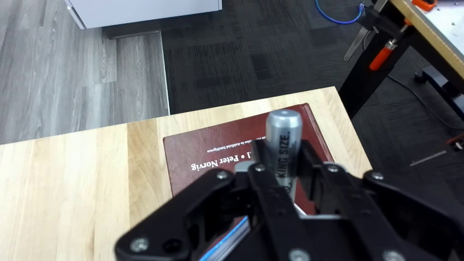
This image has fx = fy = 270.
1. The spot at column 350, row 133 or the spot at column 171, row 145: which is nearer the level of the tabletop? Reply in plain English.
Of the spot at column 350, row 133 and the spot at column 171, row 145, the spot at column 350, row 133 is lower.
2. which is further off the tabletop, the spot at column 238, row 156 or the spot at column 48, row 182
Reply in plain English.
The one that's higher is the spot at column 238, row 156.
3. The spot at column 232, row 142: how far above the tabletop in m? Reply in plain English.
Relative to the tabletop, the height of the spot at column 232, row 142 is 0.037 metres.
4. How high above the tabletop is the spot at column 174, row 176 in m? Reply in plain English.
Relative to the tabletop, the height of the spot at column 174, row 176 is 0.038 metres.
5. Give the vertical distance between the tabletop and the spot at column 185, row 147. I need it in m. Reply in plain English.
Measured up from the tabletop, the spot at column 185, row 147 is at 0.038 metres.
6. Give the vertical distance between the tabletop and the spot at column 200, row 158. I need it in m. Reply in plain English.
Measured up from the tabletop, the spot at column 200, row 158 is at 0.038 metres.
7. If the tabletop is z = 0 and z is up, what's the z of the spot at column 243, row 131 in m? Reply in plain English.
Measured up from the tabletop, the spot at column 243, row 131 is at 0.037 metres.
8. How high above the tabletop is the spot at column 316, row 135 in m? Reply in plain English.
The spot at column 316, row 135 is 0.040 metres above the tabletop.
